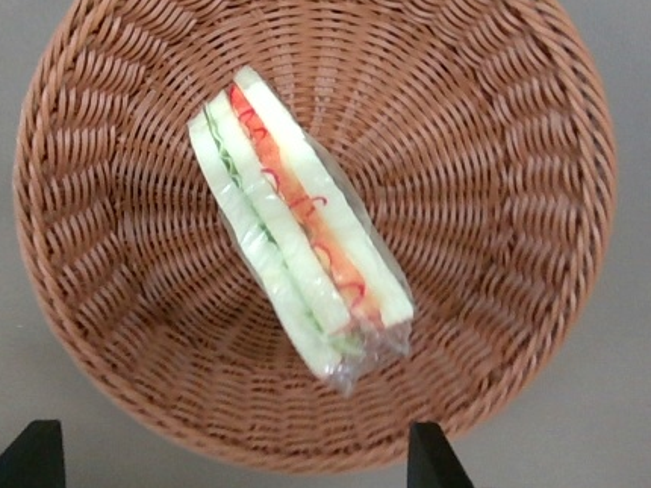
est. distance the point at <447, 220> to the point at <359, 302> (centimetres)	12.6
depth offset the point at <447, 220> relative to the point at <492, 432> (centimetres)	-5.8
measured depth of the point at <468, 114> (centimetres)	31.7
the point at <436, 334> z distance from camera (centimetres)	35.2
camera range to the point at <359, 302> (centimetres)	22.5
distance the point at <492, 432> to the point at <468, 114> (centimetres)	20.9
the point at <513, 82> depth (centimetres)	29.8
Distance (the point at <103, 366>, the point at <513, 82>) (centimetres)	25.5
